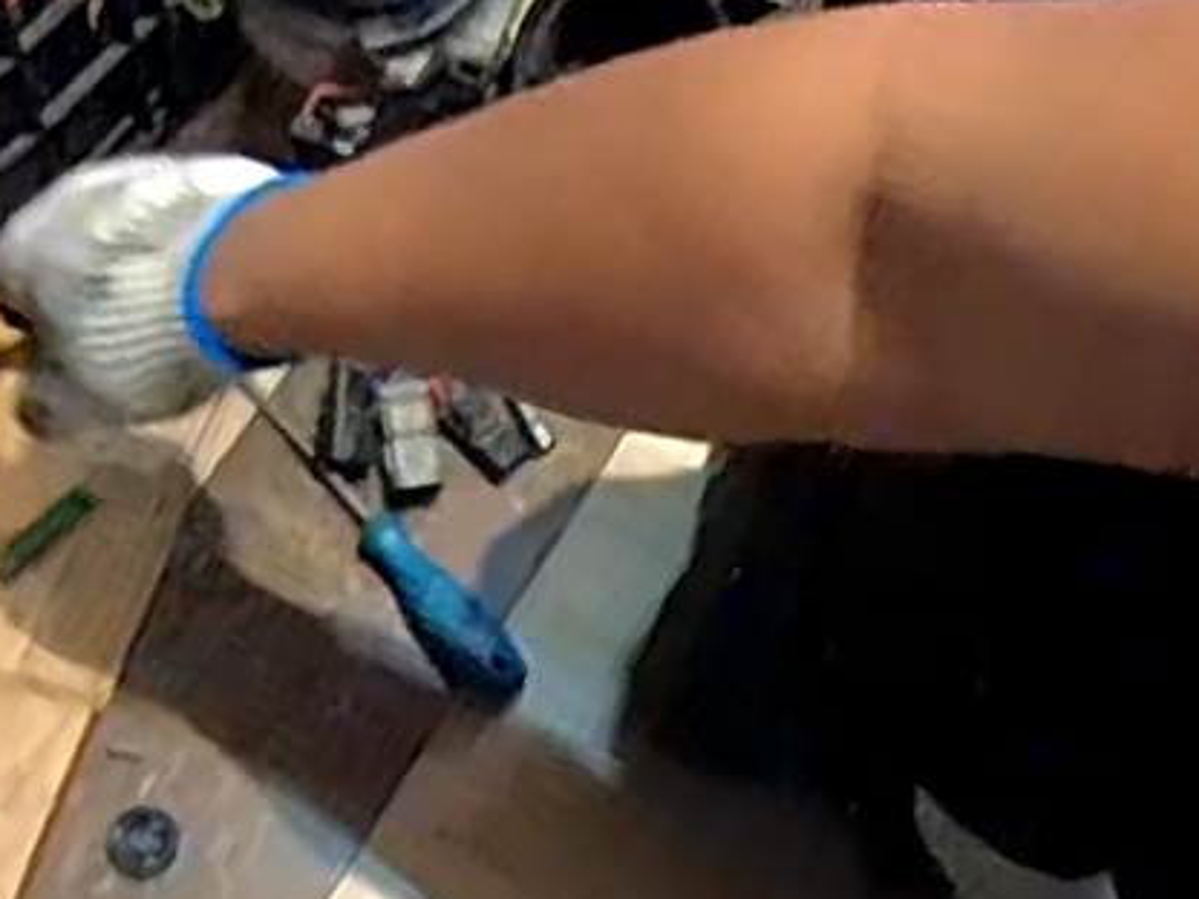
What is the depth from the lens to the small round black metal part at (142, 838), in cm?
70.7
